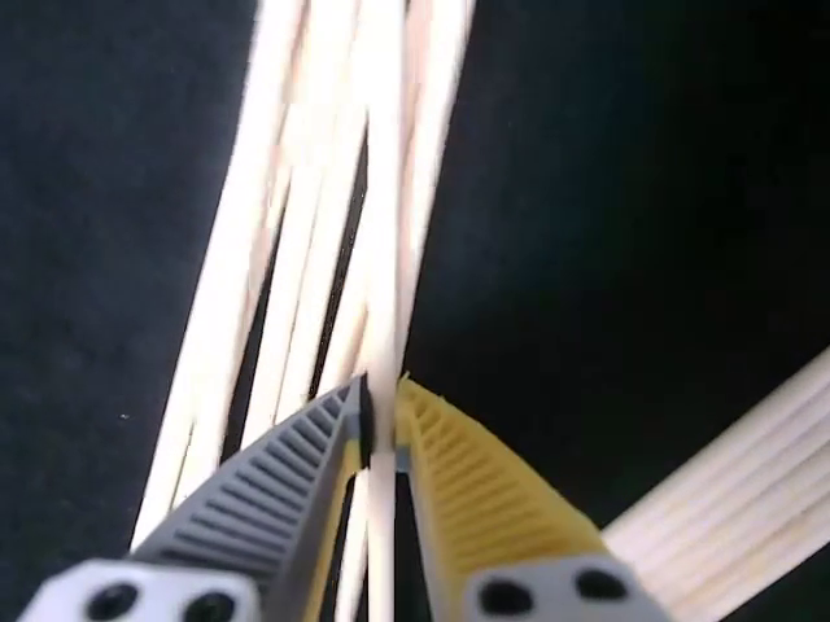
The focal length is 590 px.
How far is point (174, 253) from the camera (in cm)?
11.1
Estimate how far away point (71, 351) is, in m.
0.117
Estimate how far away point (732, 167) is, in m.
0.107
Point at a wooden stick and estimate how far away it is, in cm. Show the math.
Location: (221, 314)
Edges: (203, 270), (260, 283)
Size in pixels = √((260 - 203)² + (283 - 270)²) = 58 px
Actual size ≈ 1.1 cm
Depth = focal length × actual size / size in pixels = 590 × 1.1 / 58 = 11.2 cm
